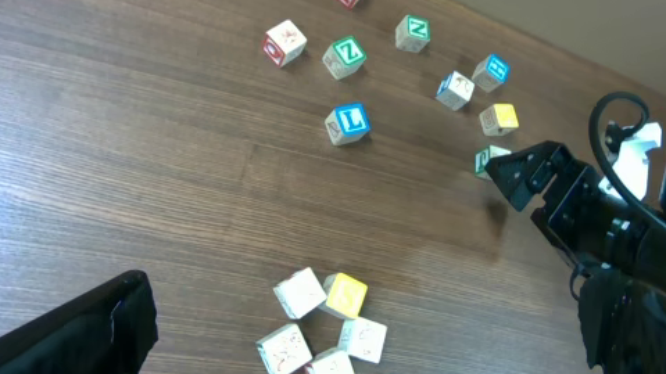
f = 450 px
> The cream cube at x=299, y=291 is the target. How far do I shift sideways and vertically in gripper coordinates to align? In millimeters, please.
Move 62 mm left and 200 mm down.
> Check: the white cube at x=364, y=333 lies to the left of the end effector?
Yep.
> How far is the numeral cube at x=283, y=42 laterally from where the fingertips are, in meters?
Probably 0.092 m left.
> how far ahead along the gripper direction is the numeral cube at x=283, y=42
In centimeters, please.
About 37.0 cm along the axis.
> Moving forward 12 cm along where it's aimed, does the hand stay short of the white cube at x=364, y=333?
Yep.
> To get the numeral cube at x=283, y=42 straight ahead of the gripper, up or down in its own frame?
Move the gripper down.
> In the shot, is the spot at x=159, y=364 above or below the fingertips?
In the shot, the spot at x=159, y=364 is below the fingertips.
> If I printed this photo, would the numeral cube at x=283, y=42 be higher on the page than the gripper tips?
Yep.
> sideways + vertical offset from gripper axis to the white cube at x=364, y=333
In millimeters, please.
It's 10 mm left and 239 mm down.
